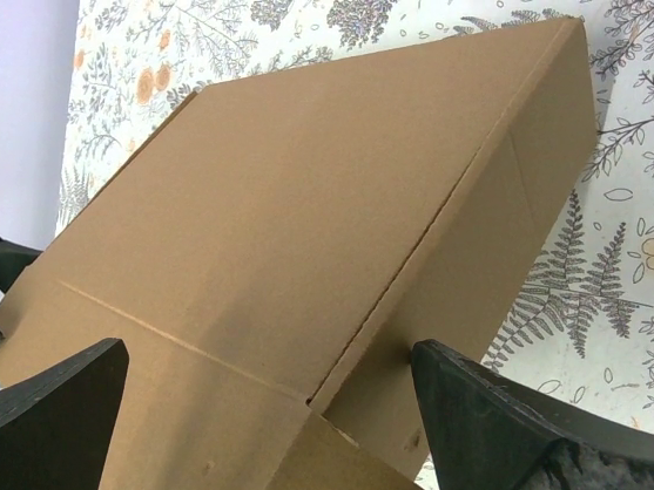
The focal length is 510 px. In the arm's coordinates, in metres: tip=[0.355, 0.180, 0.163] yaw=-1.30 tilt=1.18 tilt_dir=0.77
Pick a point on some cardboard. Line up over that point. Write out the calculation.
Cardboard: pixel (316, 228)
Spot straight below the gripper: (272, 349)
Error right in the image ≈ -0.007 m (measured parallel to the ground, though from here the point appears right of the landing spot)
Error up in the image ≈ 0.040 m
Image right, in the arm's axes = (cos(yaw), sin(yaw)) = (cos(-1.30), sin(-1.30)) = (0.267, -0.964)
Image up, in the arm's axes = (-sin(yaw), cos(yaw)) = (0.964, 0.267)
Move = error right * image right + error up * image up = -0.007 * (0.267, -0.964) + 0.040 * (0.964, 0.267) = (0.037, 0.017) m
New position = tip + move = (0.355, 0.180) + (0.037, 0.017) = (0.392, 0.197) m
Length of the move = sqrt(0.037^2 + 0.017^2) = 0.041 m
Lined up already (within 0.02 m)? 0.041 >= 0.02, so no
